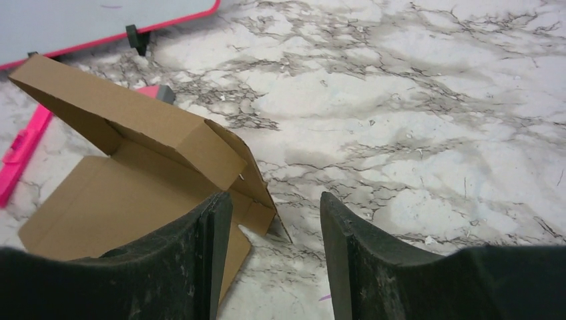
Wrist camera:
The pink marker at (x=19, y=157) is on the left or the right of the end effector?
Left.
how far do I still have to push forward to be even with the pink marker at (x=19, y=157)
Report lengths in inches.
6.1 in.
